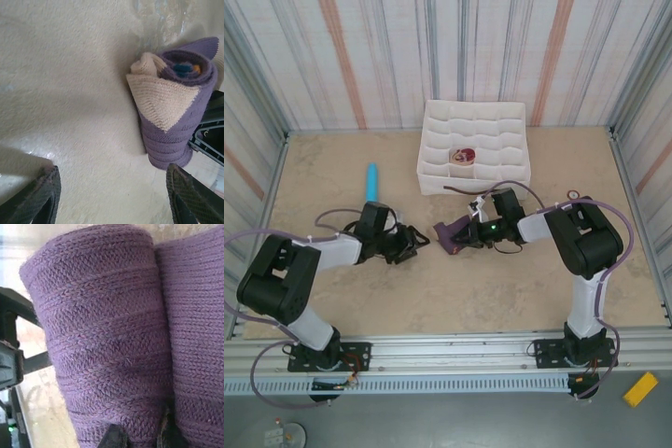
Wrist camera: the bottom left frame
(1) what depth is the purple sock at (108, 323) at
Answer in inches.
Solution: 3.5 in
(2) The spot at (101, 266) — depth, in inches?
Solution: 3.6 in
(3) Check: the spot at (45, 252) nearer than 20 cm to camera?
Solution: yes
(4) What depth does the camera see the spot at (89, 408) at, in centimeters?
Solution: 9.3 cm
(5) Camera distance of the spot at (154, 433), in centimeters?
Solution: 8.3 cm
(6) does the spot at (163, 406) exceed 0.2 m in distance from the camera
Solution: no
